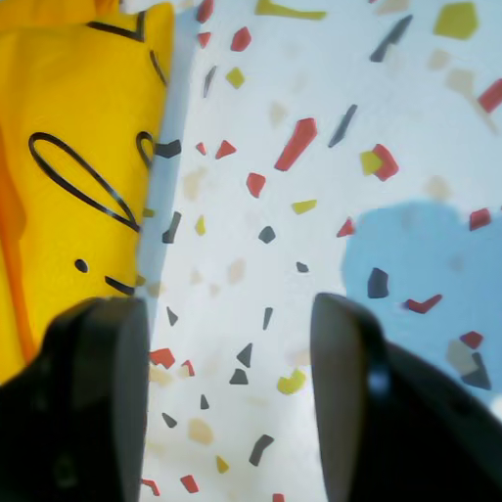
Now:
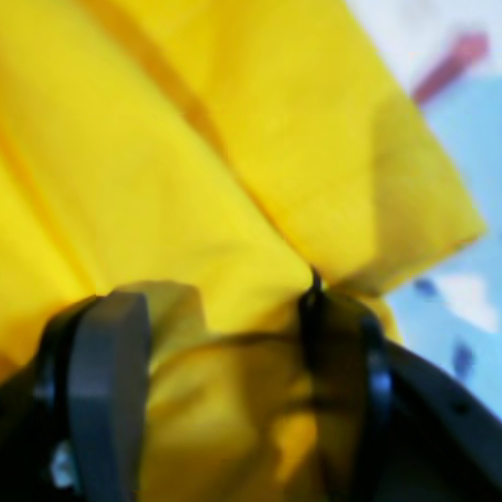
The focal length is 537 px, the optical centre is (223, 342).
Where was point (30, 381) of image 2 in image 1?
on the gripper
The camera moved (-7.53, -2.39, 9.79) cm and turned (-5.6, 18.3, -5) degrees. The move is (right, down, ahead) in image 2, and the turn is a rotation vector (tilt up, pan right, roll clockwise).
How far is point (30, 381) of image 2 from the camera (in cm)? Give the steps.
Same point in image 1: it moves with the camera, so can't triangulate
Depth by eye ≈ 8.8 cm
